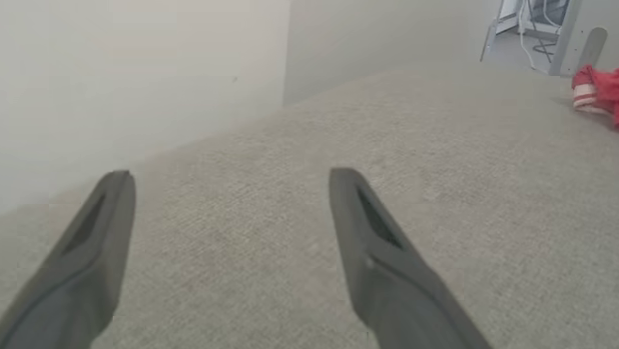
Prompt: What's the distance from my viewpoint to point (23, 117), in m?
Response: 0.380

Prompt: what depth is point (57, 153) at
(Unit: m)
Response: 0.420

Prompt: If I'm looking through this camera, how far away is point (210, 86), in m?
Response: 0.547

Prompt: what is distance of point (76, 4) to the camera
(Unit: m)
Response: 0.375

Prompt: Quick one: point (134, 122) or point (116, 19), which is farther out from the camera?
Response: point (134, 122)

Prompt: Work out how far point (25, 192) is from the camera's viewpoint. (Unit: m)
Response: 0.408

